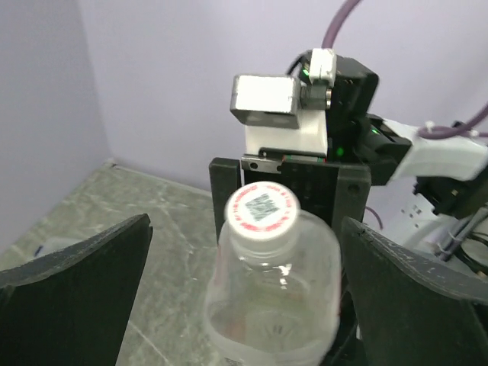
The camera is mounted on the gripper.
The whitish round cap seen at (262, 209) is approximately 2.8 centimetres in width.
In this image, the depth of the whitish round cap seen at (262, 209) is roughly 13.3 centimetres.
